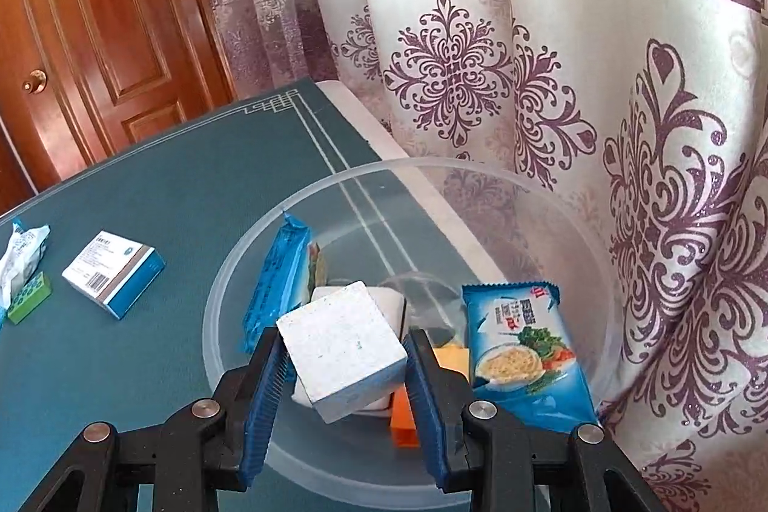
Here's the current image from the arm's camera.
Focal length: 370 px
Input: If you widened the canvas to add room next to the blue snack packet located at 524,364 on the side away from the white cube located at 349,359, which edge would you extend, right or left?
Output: right
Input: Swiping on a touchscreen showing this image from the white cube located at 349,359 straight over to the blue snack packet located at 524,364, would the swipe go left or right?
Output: right
